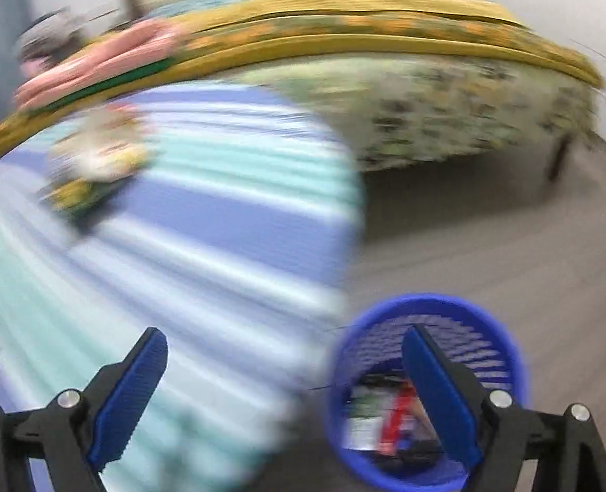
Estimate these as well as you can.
### From where this photo was taken, how far away is the point at (98, 339), in millimeters?
155 mm

### From where this photo was taken, how far away is the point at (173, 319), in millimeters?
164 mm

### From where this photo was taken, how far away is the point at (89, 4), in millimeters?
1510 mm

### From where this photo was taken, how far away is the point at (441, 123), in millimeters?
637 mm

